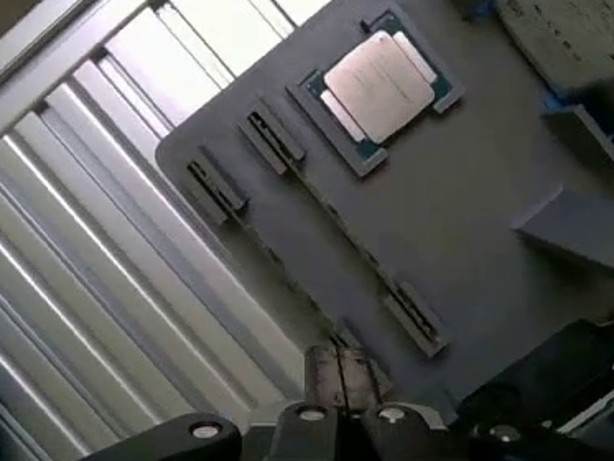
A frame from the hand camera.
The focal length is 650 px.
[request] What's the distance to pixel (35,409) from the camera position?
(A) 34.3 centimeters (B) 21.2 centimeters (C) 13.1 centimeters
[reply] A
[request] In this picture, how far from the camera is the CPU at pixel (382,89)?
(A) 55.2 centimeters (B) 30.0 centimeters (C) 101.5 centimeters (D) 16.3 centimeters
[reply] B
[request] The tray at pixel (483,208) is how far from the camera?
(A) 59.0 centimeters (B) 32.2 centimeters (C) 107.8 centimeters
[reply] B
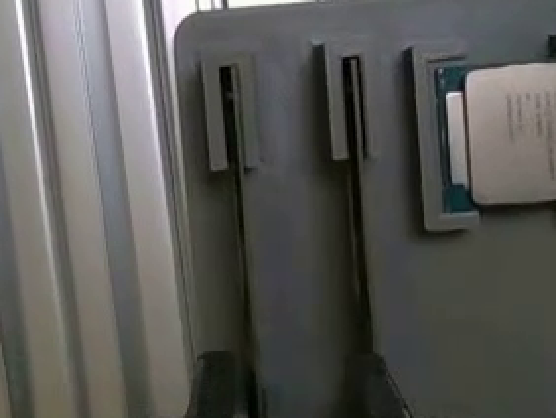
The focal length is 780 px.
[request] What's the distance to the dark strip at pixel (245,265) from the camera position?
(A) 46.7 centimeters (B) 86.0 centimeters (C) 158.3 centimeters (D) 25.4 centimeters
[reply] D
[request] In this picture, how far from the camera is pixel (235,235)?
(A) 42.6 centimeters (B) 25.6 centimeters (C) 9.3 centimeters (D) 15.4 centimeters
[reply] B
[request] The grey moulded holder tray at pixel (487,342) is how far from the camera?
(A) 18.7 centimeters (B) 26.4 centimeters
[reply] B
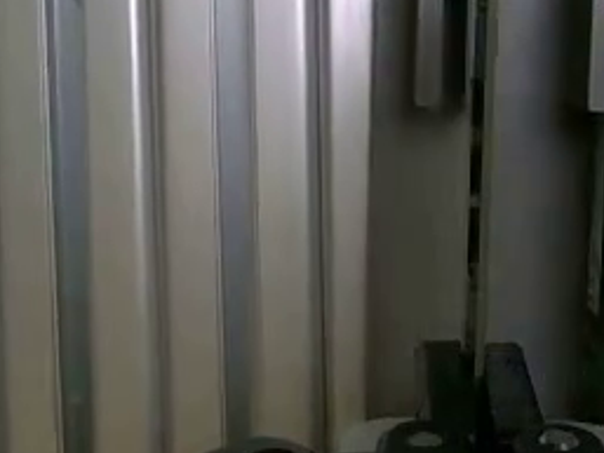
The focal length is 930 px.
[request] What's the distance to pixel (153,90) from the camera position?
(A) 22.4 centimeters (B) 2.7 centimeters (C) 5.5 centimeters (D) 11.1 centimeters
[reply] A
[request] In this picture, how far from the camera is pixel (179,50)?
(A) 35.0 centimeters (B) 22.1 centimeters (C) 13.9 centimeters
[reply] B
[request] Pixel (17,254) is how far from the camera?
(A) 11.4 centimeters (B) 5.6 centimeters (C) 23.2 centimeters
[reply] C
